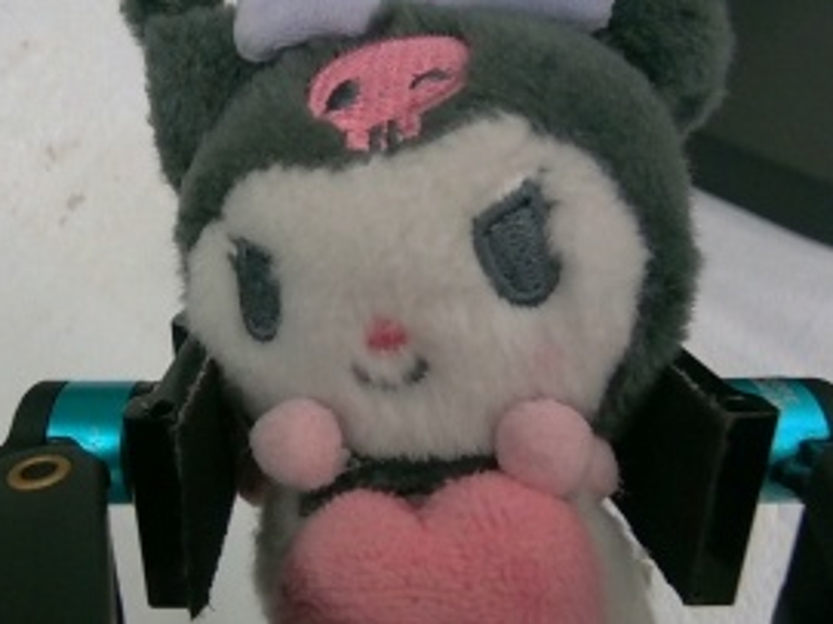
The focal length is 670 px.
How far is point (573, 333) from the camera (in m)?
0.074
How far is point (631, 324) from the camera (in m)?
0.077
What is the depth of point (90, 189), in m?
0.292
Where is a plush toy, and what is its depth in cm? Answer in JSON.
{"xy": [422, 115], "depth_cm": 7.3}
